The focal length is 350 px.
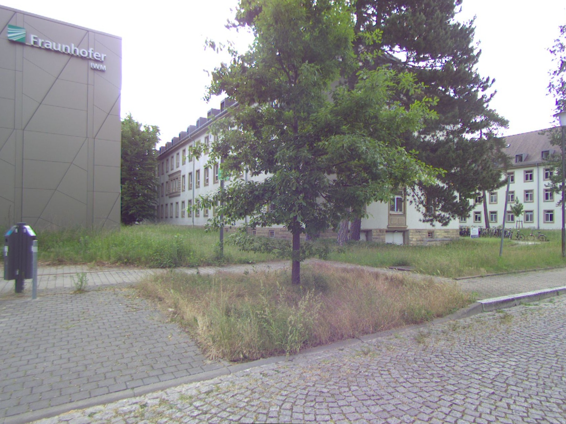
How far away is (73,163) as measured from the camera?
1577 cm

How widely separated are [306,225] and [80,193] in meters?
13.5

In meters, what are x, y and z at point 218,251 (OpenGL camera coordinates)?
(-2.22, -1.31, -11.80)

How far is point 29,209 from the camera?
1487 centimetres

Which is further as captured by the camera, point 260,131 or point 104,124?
point 104,124

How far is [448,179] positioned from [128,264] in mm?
15492

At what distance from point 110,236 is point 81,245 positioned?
1.09 m

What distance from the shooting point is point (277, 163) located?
6.04 meters

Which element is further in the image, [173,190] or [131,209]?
[173,190]

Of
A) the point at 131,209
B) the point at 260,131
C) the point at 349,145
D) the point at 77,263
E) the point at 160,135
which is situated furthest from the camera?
the point at 160,135

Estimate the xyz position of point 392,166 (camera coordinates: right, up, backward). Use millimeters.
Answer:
(2485, 1001, -8042)

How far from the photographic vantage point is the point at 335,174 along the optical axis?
8.32 meters

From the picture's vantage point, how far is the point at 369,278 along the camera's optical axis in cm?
827

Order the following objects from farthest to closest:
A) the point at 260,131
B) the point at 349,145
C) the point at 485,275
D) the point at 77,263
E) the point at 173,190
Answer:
the point at 173,190 > the point at 77,263 > the point at 485,275 > the point at 260,131 > the point at 349,145

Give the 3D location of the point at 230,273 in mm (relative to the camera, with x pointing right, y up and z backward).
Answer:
(-1358, -1525, -8963)

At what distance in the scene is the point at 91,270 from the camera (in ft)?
31.6

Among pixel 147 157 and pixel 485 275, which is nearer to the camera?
pixel 485 275

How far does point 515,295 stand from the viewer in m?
7.27

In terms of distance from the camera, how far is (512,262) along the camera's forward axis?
11.2m

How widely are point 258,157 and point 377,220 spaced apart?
2115 cm

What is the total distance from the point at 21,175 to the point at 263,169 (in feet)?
44.2

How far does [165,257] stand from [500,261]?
10320 mm

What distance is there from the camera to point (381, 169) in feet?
25.0
